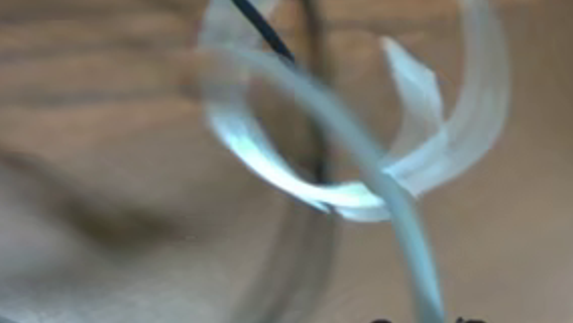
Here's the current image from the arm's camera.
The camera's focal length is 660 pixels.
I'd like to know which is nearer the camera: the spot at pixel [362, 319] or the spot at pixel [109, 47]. spot at pixel [109, 47]
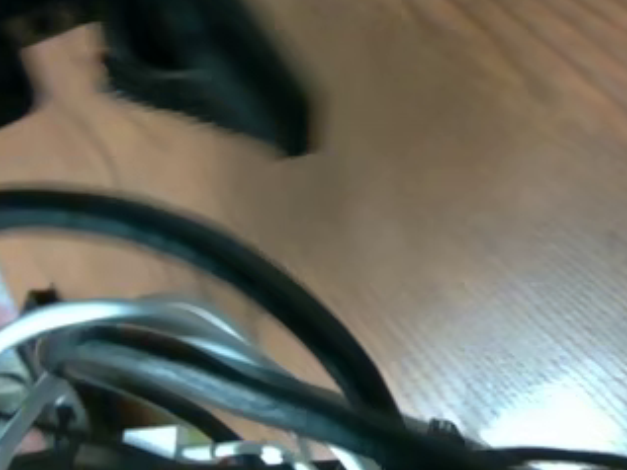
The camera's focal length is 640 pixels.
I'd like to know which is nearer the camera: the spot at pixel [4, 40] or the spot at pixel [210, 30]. spot at pixel [210, 30]
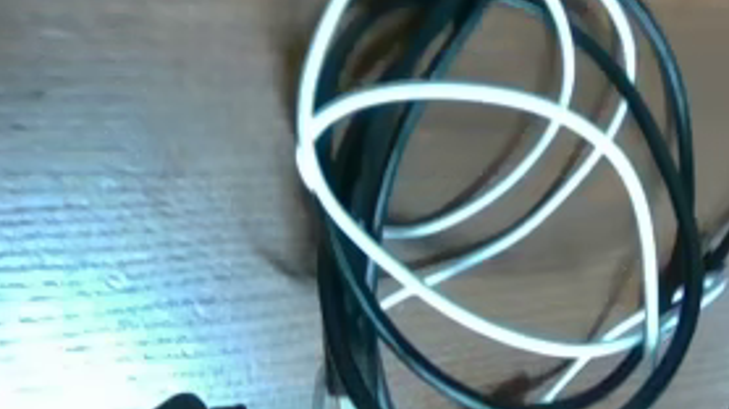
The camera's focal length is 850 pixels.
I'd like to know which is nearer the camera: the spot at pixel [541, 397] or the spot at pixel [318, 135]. spot at pixel [318, 135]
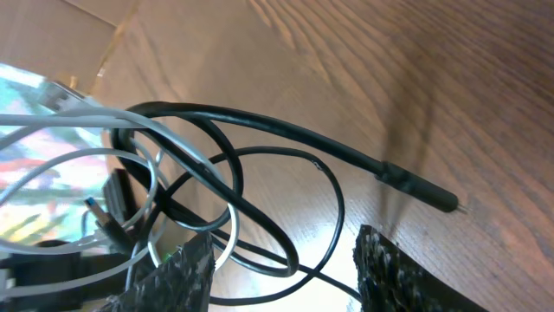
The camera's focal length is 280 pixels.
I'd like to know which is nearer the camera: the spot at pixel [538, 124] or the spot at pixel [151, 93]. spot at pixel [538, 124]
